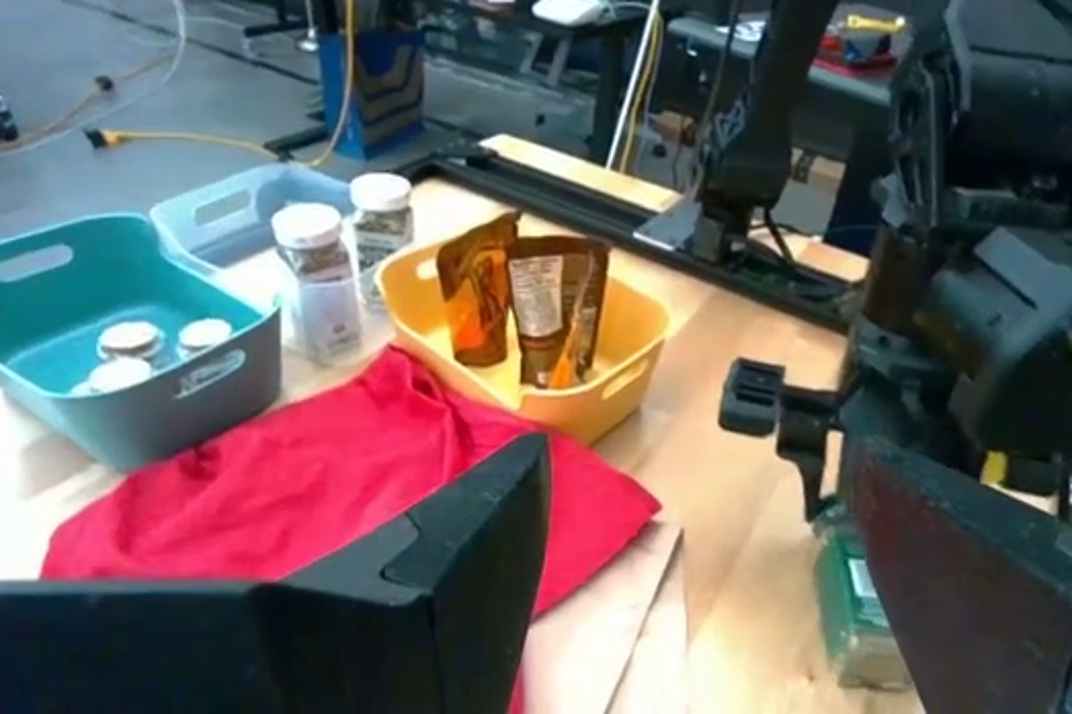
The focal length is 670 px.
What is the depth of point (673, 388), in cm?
55.5
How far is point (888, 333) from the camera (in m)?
0.328
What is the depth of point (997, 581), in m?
0.068
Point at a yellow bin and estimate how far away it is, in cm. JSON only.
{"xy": [585, 409], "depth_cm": 44.0}
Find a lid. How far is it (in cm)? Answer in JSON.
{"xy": [306, 222], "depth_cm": 47.7}
